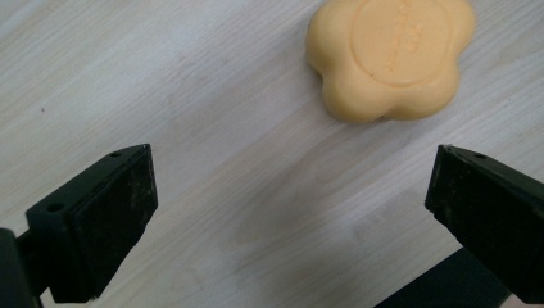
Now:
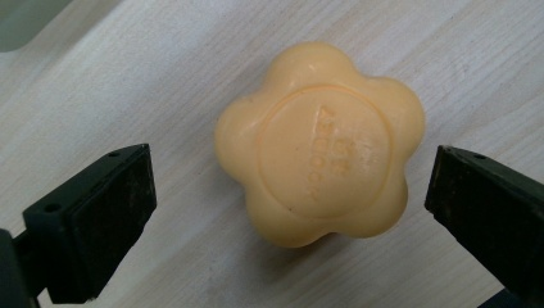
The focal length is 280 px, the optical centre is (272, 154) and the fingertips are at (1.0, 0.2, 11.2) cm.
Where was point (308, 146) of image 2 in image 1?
[389, 27]
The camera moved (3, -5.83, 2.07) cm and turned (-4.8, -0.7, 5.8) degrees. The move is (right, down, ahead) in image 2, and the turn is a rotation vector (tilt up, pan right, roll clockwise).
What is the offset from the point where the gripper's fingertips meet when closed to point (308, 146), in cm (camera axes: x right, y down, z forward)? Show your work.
Match in image 1: (389, 27)
Lens distortion: small
Without the rotation = (389, 27) rotated by (4.8, 0.7, -5.8) degrees = (383, -15)
Disparity in y = -15 − 146 = -161 px
Pixels from centre = -15 − 154 = -169 px
Depth = (focal length × move down − pixels from centre × move ahead) / disparity = (280 × (-5.83) − (-169) × 2.07) / (-161) = (-1632.4 − (-349.83)) / (-161) = -1282.57 / (-161) = 8.0 cm
Right of the camera = (x − centre x) × depth / focal length = (308 − 272) × 8.0 / 280 = 1.0 cm
Down from the camera = (y − centre y) × depth / focal length = (146 − 154) × 8.0 / 280 = -0.2 cm
Offset = (right, down, depth) − fingertips = (1.0, -0.2, 8.0) − (1.0, 0.2, 11.2) = (0.0, -0.4, -3.2) cm
Between the fingers? maybe
